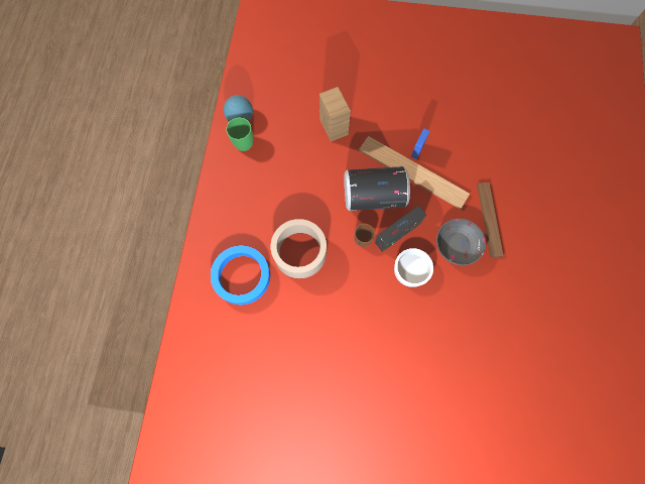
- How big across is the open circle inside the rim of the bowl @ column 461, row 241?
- 0.084 meters
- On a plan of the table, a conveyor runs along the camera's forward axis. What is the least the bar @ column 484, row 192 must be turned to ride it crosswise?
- 86 deg
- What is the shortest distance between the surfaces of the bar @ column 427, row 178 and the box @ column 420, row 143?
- 0.009 meters
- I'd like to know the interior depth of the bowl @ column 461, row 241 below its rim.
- 0.022 meters
